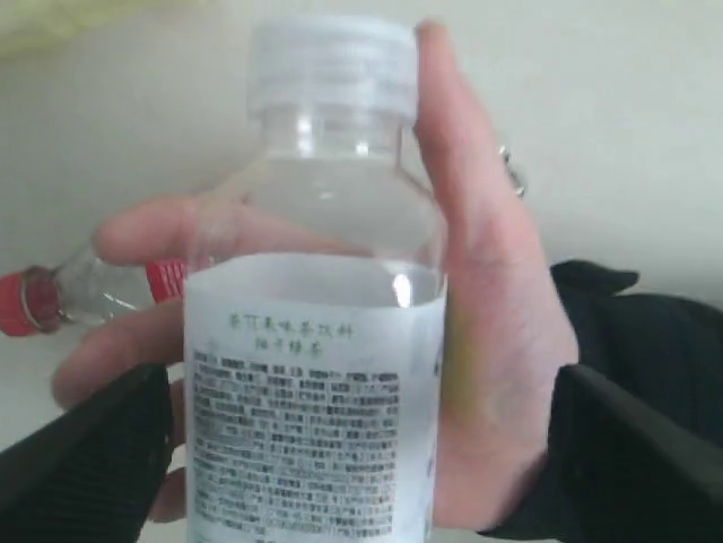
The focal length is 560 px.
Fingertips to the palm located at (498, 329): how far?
About 0.041 metres straight-line.
